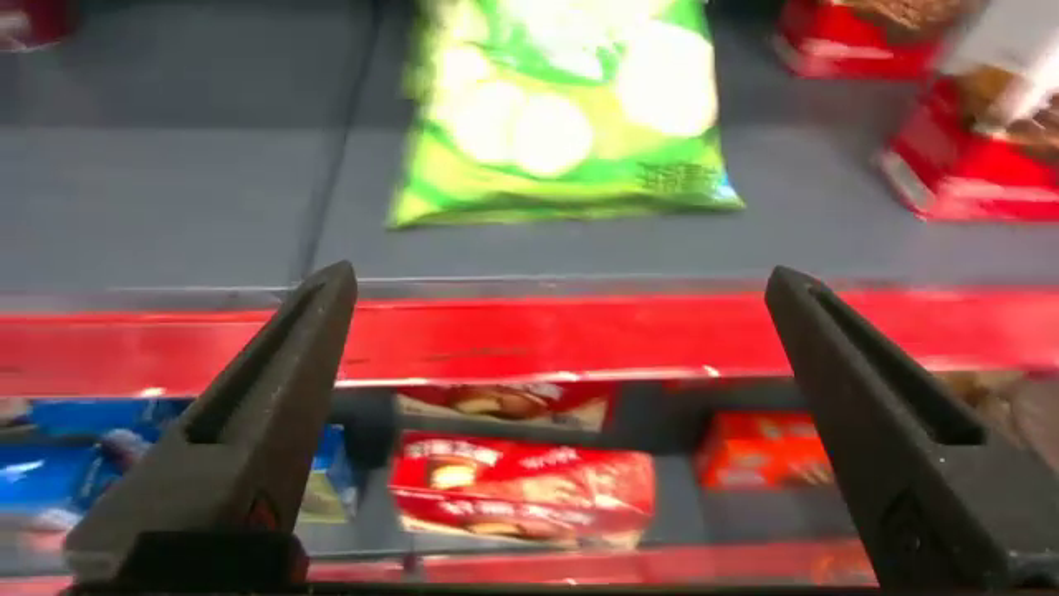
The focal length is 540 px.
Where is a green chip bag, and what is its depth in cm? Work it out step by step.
Position in the image: (560, 85)
Opposite edges: (420, 113), (715, 101)
Apparent span = √((715 − 420)² + (113 − 101)²) = 295 px
Actual span ≈ 13.7 cm
Distance = focal length × actual span / apparent span = 540 × 13.7 / 295 = 25.1 cm
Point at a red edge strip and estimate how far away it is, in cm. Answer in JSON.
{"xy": [86, 355], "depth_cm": 23.9}
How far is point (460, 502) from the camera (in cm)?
50.7
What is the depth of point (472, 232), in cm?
26.7
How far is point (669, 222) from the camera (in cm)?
27.7
